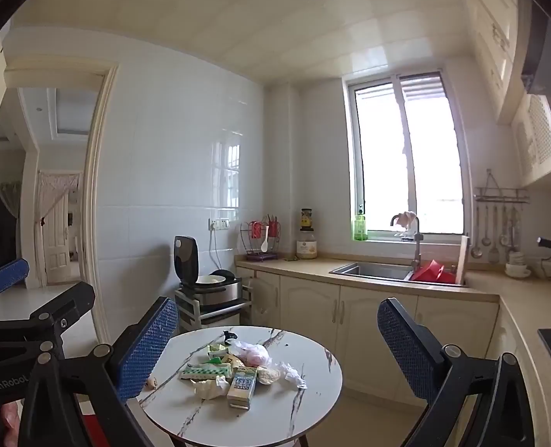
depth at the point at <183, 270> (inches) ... 47.9
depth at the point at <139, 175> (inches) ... 48.0
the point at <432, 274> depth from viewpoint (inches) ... 41.1
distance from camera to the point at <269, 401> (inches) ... 16.1
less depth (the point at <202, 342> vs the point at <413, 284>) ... point at <202, 342>
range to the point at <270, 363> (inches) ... 22.4
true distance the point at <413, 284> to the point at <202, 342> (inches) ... 37.9
